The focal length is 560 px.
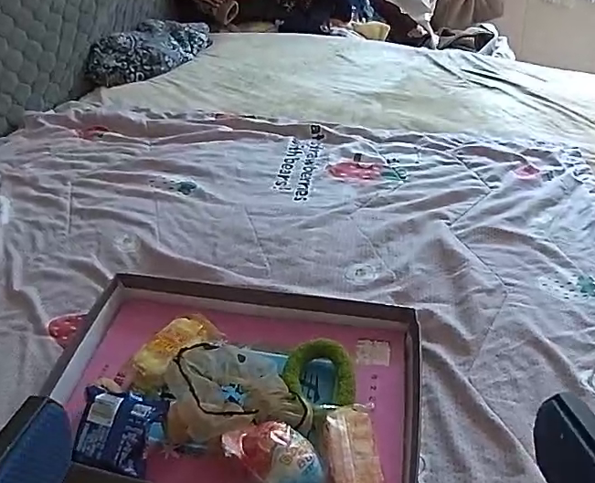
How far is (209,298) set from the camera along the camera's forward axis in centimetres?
55.3

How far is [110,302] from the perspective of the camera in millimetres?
533

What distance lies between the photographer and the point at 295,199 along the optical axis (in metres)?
0.73

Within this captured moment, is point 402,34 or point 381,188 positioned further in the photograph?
point 402,34

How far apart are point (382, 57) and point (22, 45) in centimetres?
90.3

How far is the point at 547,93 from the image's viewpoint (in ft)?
4.12

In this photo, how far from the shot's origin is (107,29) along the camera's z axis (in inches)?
51.28

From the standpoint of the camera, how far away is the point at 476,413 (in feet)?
1.46

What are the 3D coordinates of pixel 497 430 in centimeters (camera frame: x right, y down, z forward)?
(16.4, 15.6, 42.4)

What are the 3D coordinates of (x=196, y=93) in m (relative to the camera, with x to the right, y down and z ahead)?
(-0.213, -0.312, 1.146)

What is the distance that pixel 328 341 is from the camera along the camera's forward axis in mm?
490

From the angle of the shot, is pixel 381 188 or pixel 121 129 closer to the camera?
pixel 381 188

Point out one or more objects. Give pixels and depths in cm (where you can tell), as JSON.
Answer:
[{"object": "looped ring", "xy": [324, 362]}, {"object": "snack bar", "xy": [353, 457], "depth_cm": 38.2}, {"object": "wrapped egg", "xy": [282, 452], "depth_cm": 35.8}]

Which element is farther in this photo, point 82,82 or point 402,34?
point 402,34

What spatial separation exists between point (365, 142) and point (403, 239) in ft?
0.94

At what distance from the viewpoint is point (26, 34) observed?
101.0 cm

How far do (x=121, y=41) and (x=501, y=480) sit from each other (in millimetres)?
1271

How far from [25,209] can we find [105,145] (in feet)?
0.71
